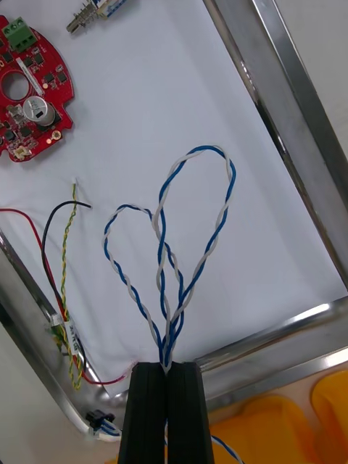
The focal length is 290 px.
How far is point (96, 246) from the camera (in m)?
0.222
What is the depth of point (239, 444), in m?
0.214
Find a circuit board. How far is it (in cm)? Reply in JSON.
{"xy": [45, 73], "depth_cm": 19.5}
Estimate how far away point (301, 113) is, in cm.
16.1
